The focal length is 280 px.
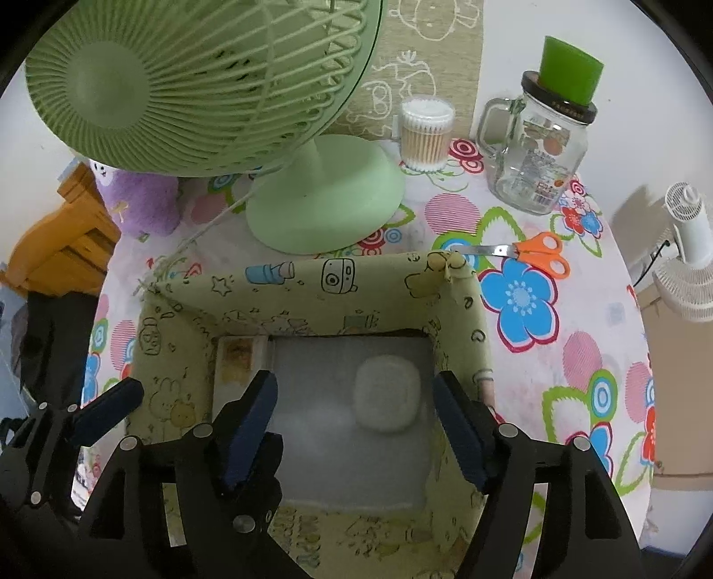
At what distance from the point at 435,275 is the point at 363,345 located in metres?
0.095

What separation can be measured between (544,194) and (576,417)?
20.8 centimetres

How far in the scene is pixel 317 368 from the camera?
0.664 ft

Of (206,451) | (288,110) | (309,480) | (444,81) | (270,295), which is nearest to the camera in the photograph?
(206,451)

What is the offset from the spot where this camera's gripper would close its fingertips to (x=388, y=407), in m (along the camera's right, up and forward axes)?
(0.021, -0.030, 0.039)

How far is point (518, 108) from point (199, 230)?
1.181 feet

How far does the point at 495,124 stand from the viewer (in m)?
0.212

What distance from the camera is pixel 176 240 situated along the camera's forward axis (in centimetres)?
29.0

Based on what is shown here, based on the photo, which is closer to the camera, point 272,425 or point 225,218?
point 272,425

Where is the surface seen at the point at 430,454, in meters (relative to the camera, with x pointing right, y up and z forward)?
(0.053, -0.104, 0.165)

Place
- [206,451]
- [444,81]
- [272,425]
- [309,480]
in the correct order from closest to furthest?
[206,451] < [309,480] < [272,425] < [444,81]

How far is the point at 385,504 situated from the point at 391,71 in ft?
1.340

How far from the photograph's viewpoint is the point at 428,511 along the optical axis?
135 mm

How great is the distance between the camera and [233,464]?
67 millimetres

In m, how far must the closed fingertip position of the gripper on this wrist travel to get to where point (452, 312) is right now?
0.058

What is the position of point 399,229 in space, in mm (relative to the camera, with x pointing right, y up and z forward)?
(42, 71, 250)

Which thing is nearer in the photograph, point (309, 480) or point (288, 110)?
point (288, 110)

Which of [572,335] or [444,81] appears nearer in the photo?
[572,335]

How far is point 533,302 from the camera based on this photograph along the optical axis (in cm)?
20.6

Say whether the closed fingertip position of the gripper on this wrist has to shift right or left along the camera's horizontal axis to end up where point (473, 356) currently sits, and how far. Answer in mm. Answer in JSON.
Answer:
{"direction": "right", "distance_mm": 50}

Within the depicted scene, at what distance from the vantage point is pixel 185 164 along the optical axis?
112 mm

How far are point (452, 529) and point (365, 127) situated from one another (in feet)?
1.290

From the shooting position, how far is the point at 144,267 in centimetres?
28.4

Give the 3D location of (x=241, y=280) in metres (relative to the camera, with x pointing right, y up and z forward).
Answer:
(-0.059, 0.013, 0.135)

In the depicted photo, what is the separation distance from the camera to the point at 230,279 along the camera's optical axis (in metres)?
0.135

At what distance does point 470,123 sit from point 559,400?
1.100 feet

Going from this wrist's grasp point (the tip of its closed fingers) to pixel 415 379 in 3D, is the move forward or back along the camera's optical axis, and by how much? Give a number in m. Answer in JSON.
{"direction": "forward", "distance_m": 0.043}
